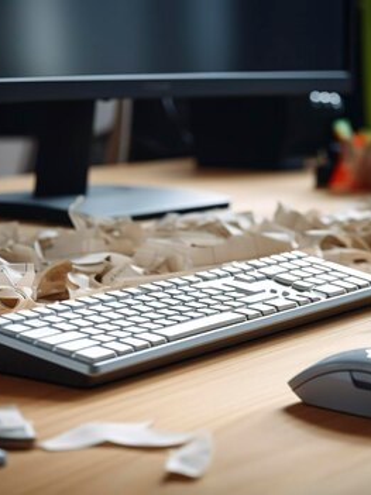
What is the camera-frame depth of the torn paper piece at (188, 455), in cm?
59.5
